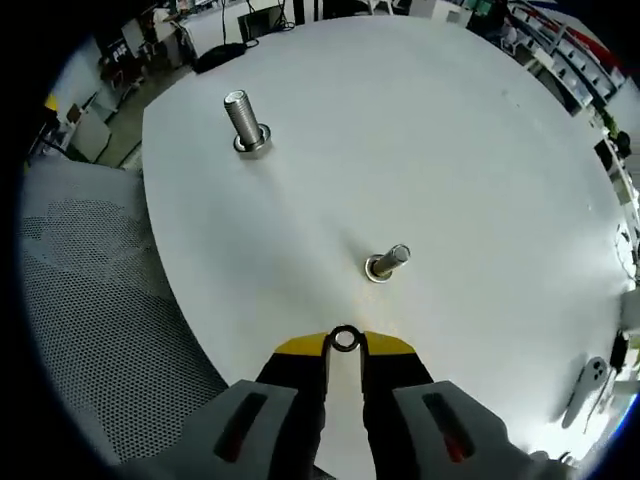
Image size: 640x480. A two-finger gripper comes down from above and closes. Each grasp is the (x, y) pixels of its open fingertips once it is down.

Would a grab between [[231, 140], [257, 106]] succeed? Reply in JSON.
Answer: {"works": true}

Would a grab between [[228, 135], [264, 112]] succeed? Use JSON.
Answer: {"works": true}

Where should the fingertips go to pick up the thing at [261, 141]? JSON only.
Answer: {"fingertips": [[223, 133], [266, 111]]}

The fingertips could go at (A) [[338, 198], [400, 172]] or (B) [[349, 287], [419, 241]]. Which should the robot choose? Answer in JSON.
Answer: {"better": "B", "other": "misses"}

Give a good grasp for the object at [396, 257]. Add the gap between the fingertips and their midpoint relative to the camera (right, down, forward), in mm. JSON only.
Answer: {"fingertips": [[350, 283], [419, 245]], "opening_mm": 49, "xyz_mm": [30, 14, 122]}

